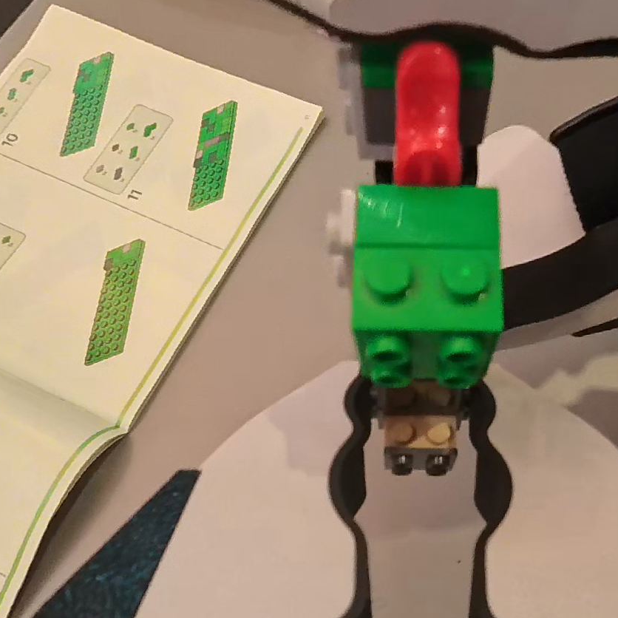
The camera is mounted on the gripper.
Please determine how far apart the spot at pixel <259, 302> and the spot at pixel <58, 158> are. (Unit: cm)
Approximately 14.0 centimetres.

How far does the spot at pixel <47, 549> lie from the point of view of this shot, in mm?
Approximately 274 millimetres.

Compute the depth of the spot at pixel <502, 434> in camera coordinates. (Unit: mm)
Approximately 97 millimetres.

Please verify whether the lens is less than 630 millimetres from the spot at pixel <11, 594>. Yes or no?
Yes.

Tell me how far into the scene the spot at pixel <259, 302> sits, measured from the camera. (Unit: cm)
Approximately 31.1 centimetres.

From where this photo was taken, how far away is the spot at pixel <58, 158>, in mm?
Approximately 366 millimetres.

